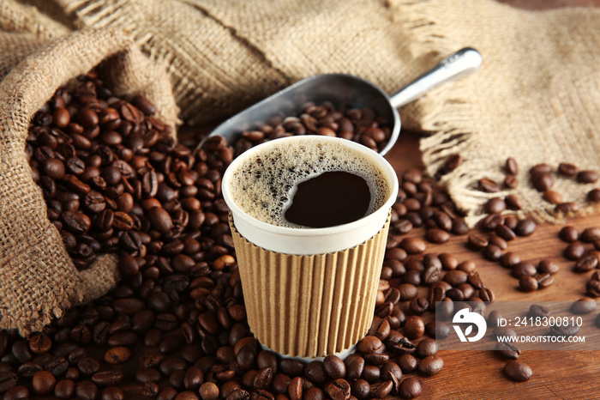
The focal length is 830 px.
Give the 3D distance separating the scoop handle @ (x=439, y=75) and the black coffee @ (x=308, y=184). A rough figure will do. 18 centimetres
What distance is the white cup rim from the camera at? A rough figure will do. 33 centimetres
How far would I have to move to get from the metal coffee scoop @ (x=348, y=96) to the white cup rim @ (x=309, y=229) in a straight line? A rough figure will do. 22 centimetres
